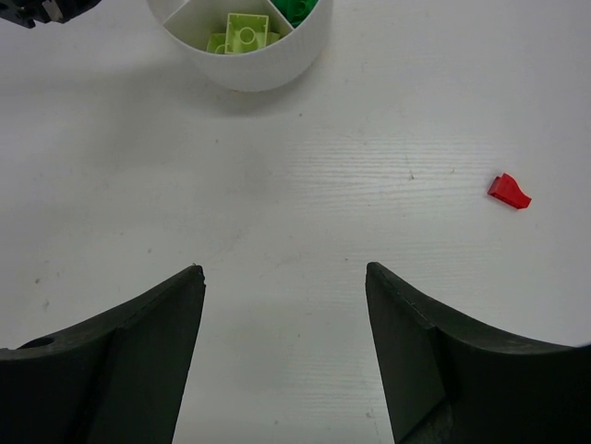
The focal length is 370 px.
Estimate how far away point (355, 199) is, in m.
0.352
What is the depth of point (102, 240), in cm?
37.6
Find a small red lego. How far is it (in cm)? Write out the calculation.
Position in the image: (505, 190)
Edge pixels: (493, 182), (530, 200)
Apparent size = sqrt((530 - 493)^2 + (200 - 182)^2) = 41 px
True size: about 3.4 cm
Distance from the camera = focal length * true size / apparent size = 370 * 3.4 / 41 = 30.7 cm
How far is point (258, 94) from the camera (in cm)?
36.4
